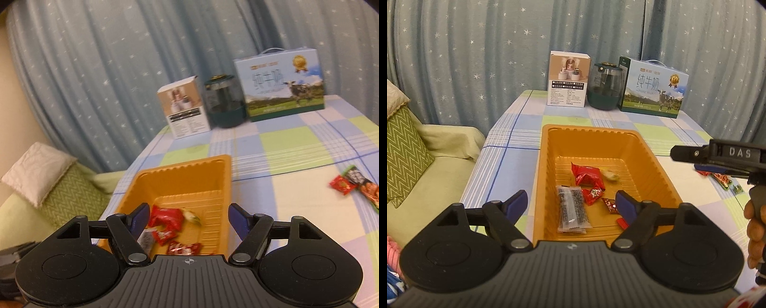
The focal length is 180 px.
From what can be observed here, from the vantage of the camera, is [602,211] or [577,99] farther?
[577,99]

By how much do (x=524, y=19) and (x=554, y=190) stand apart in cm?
73.9

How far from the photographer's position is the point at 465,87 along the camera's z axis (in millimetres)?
786

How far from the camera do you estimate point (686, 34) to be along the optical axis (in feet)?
2.017

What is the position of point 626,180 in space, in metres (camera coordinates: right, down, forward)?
(0.111, 0.063, 0.352)

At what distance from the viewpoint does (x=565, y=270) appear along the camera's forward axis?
0.047 meters

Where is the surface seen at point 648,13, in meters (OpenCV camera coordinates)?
(0.329, -0.590, 0.544)

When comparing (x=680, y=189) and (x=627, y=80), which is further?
(x=627, y=80)

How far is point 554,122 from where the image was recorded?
52.0 centimetres

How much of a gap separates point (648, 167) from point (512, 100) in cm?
74.9

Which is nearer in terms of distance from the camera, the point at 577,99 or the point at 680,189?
the point at 680,189

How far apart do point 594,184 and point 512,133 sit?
0.852 ft

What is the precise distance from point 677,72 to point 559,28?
0.533 meters

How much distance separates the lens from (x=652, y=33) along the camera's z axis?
0.617 metres

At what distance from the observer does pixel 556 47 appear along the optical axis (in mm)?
701

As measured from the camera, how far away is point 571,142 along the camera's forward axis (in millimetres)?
379

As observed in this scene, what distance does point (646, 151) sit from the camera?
334 mm

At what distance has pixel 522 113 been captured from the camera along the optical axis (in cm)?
54.2

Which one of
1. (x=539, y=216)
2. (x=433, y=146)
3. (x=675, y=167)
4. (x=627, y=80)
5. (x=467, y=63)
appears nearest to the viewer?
(x=539, y=216)

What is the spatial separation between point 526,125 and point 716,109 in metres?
1.240

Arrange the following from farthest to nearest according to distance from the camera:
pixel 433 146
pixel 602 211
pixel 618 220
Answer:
pixel 433 146, pixel 602 211, pixel 618 220

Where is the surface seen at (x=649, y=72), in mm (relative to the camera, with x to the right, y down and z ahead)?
(286, -284, 563)

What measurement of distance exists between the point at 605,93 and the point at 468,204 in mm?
544
